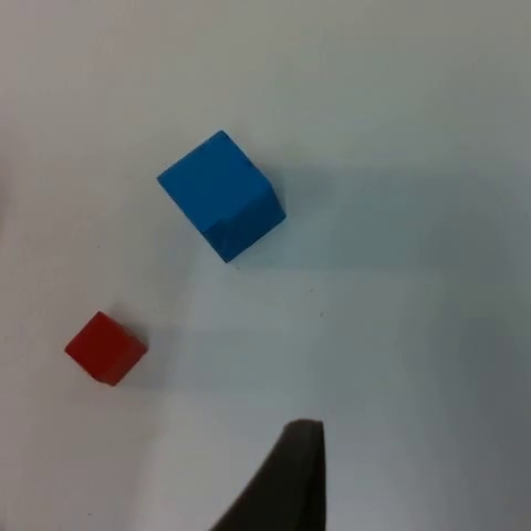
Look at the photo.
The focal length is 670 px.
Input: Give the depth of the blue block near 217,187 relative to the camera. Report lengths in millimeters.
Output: I'd say 388 millimeters.
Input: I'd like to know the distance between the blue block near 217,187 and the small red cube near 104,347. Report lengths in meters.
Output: Estimated: 0.112 meters.
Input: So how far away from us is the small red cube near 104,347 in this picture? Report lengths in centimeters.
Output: About 38.7 centimeters.
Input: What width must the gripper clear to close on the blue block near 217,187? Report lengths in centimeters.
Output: Maybe 6.6 centimeters.
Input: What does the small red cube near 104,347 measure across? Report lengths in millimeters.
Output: 36 millimeters wide.
